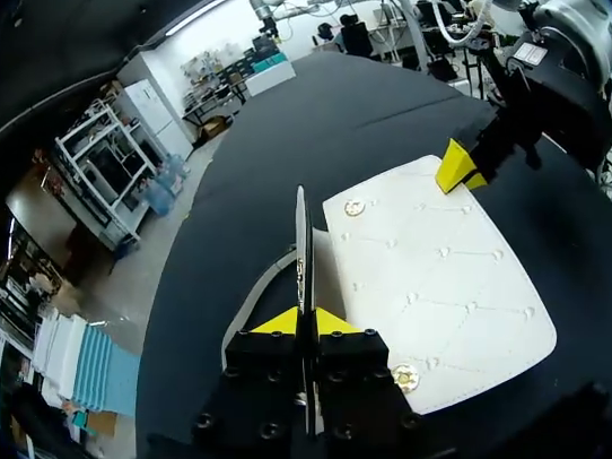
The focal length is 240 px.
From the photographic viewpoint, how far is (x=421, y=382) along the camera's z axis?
0.338 ft

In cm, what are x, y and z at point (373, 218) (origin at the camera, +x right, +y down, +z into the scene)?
(5.6, -0.9, 19.5)

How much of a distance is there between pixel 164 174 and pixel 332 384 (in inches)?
141.04

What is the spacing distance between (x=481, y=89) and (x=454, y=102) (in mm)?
1908

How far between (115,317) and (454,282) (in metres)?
2.814

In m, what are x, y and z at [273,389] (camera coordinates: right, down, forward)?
(-0.010, 0.052, 0.064)

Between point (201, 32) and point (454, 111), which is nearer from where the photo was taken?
point (454, 111)

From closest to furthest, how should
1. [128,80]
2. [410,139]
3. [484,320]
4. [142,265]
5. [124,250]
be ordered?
[484,320]
[410,139]
[142,265]
[124,250]
[128,80]

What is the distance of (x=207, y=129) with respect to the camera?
15.255ft

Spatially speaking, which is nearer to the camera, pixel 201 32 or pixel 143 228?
pixel 143 228

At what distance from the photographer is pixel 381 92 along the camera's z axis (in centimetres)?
53.2

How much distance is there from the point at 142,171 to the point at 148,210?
72.2 cm

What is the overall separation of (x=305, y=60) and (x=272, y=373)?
232.0 cm

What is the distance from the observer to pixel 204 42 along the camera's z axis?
151.18 inches

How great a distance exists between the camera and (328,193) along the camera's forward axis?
1.089 ft

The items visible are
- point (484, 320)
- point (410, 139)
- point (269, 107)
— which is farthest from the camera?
point (269, 107)

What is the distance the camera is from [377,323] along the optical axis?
0.459 ft

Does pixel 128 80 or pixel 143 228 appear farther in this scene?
pixel 128 80

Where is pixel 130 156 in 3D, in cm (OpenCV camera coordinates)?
(-295.6, -121.4, 309.1)

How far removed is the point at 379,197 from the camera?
20.6cm

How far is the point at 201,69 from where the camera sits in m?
4.247

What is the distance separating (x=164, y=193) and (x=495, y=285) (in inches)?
134.41

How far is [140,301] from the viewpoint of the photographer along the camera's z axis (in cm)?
177.4
